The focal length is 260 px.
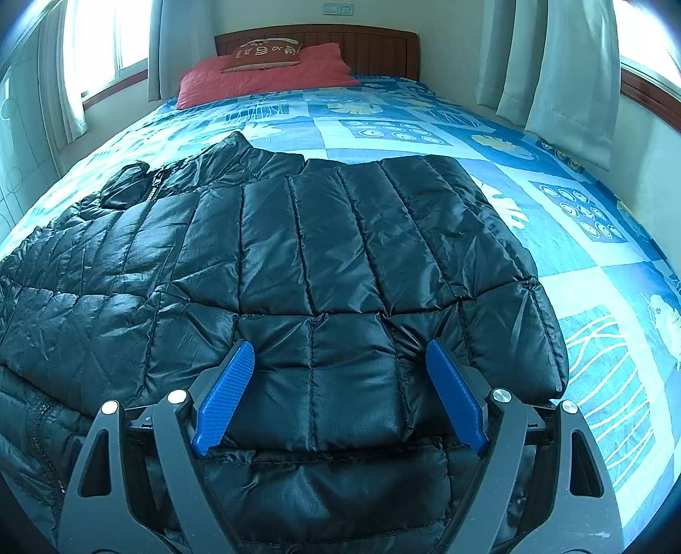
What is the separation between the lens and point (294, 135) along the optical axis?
0.351 metres

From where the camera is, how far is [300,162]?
0.233 meters

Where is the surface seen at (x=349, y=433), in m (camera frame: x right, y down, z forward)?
(0.003, 0.061, 0.089)

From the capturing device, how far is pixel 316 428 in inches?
3.58

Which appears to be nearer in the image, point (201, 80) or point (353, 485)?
point (353, 485)

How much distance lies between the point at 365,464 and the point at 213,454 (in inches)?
2.50

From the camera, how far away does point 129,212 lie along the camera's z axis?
0.581 feet

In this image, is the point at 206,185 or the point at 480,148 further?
the point at 480,148

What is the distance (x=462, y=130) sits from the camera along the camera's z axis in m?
0.461

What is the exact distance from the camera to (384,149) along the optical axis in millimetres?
311

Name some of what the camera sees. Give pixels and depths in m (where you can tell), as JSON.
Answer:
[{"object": "wooden headboard", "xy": [375, 46]}, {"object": "black quilted puffer jacket", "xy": [298, 256], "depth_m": 0.143}, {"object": "blue patterned bed sheet", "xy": [596, 256]}, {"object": "small cushion", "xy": [264, 53]}, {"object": "red pillow", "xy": [264, 76], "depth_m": 0.829}]

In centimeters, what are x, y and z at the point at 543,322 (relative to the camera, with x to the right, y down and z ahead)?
(10.0, 2.3, 10.0)

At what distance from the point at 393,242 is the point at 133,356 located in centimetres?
15.5

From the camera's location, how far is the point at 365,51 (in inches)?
41.40

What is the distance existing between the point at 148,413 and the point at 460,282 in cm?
14.4

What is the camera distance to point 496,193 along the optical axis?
0.827 feet

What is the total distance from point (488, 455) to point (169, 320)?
146 millimetres

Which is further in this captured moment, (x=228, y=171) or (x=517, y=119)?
(x=517, y=119)
